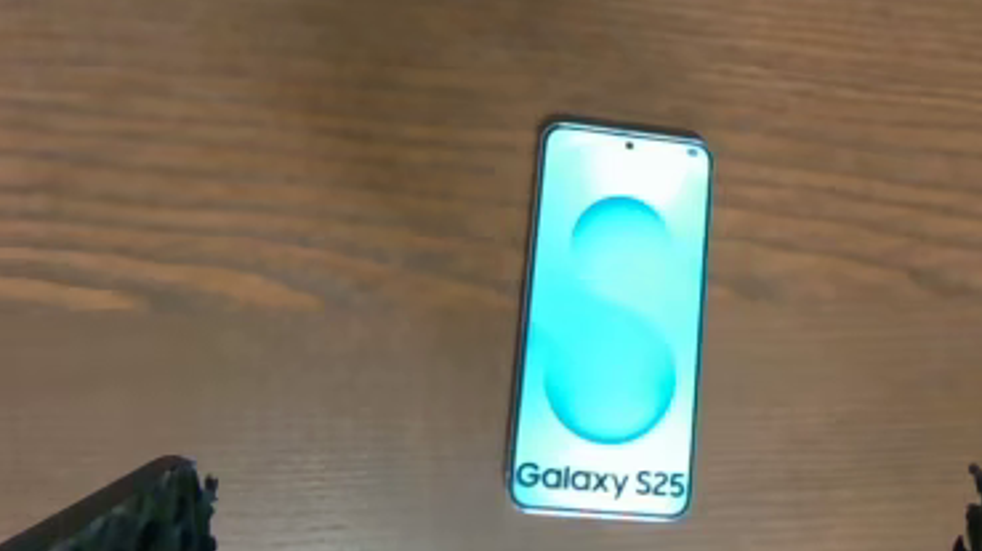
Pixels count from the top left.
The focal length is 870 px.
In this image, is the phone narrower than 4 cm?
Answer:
Nope.
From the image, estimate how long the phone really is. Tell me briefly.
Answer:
At full length, the phone measures close to 14.7 cm.
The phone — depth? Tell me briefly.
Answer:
The distance from the camera to the phone is 33.1 cm.
